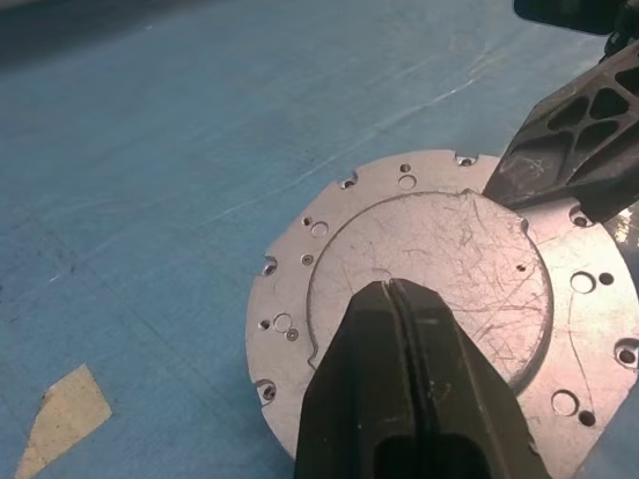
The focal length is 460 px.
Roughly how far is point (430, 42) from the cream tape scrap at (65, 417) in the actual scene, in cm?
About 29.5 centimeters.

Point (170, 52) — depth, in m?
About 0.320 meters.

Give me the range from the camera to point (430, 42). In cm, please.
About 30.9 centimeters.

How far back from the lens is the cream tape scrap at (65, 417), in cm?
About 13.9 centimeters.

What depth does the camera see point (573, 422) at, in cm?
About 8.5 centimeters.

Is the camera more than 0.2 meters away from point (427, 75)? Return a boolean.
True

